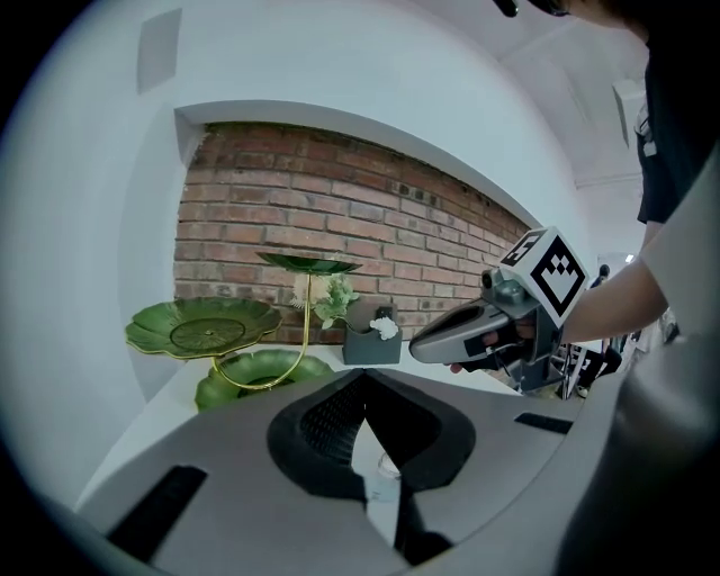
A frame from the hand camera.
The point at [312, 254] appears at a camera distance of 48 cm.
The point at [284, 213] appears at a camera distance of 44 cm.
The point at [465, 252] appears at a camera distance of 67 cm.
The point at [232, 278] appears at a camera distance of 42 cm.
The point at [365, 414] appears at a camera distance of 10 cm.
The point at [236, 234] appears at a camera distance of 41 cm.
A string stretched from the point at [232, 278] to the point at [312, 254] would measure 24 cm.
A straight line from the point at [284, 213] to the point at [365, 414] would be 51 cm long.
